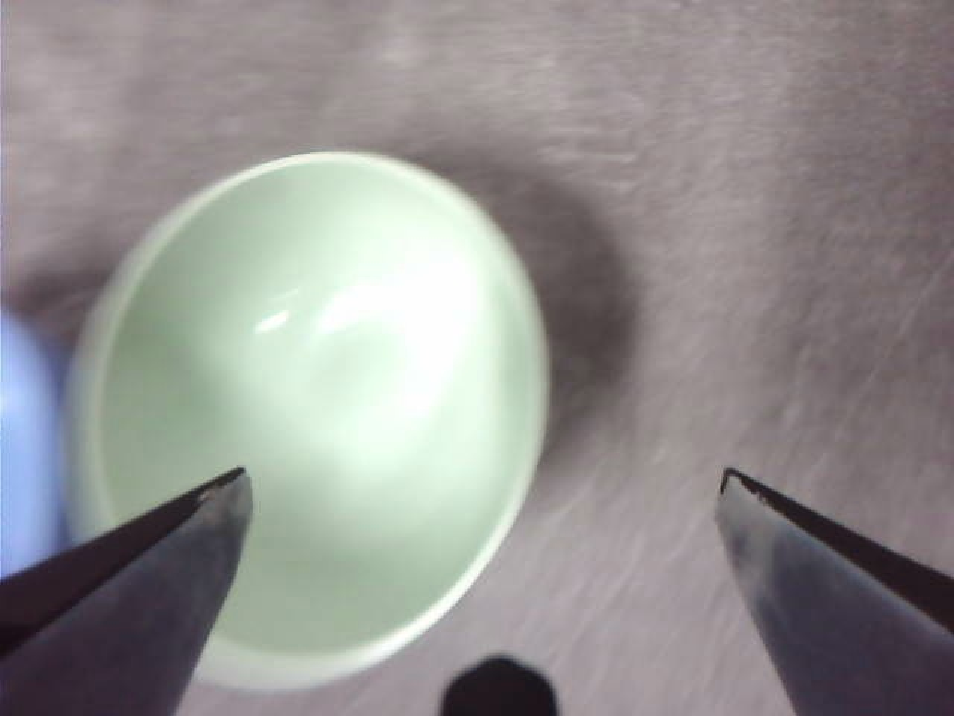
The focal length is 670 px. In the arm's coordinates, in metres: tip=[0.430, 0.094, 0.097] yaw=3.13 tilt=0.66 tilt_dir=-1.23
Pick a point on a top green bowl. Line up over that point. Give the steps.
Top green bowl: at (325, 327)
Going straight down, the gripper lands at: (551, 498)
Error right in the image ≈ -0.073 m
Error up in the image ≈ 0.055 m
Image right, in the arm's axes = (cos(yaw), sin(yaw)) = (cos(3.13), sin(3.13)) = (-1.000, 0.012)
Image up, in the arm's axes = (-sin(yaw), cos(yaw)) = (-0.012, -1.000)
Move = error right * image right + error up * image up = -0.073 * (-1.000, 0.012) + 0.055 * (-0.012, -1.000) = (0.072, -0.056) m
Target = tip + move = (0.430, 0.094) + (0.072, -0.056) = (0.502, 0.038) m
Distance to move = sqrt(0.072^2 + (-0.056)^2) = 0.091 m
Already lined up (within 0.02 m)? 0.091 >= 0.02, so no
